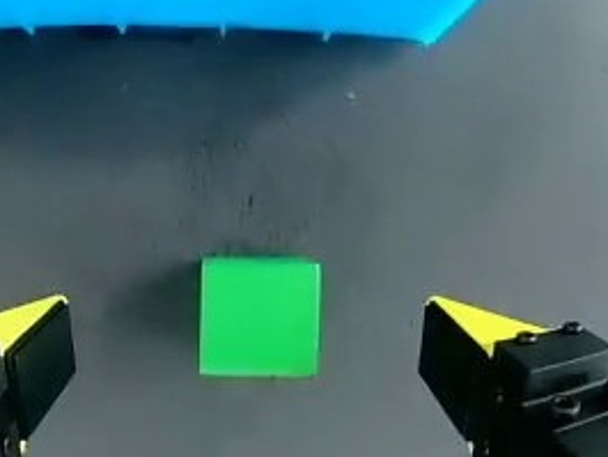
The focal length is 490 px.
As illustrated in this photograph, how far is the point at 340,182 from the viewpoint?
0.154 m

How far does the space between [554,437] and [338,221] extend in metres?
0.101

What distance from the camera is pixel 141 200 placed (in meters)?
0.145

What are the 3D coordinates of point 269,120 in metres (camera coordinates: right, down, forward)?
(-0.011, -0.034, 0.152)

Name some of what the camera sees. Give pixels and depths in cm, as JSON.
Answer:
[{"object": "green cube", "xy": [260, 313], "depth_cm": 12.0}]

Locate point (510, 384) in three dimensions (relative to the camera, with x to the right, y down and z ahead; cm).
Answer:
(3.6, 2.9, 7.7)

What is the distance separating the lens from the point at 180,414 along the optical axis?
0.472ft

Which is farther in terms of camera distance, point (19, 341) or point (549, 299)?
point (549, 299)

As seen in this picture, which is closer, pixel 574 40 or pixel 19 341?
pixel 19 341

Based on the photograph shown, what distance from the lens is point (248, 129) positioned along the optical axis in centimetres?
15.1

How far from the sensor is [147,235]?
0.476ft

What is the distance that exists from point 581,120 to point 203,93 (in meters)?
0.147

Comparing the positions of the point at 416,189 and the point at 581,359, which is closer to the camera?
the point at 581,359

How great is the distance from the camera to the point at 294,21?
0.144 meters

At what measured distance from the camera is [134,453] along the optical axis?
0.141m

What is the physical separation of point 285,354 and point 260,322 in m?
0.011

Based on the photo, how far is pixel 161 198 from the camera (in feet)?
0.479

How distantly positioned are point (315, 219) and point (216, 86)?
0.053 metres
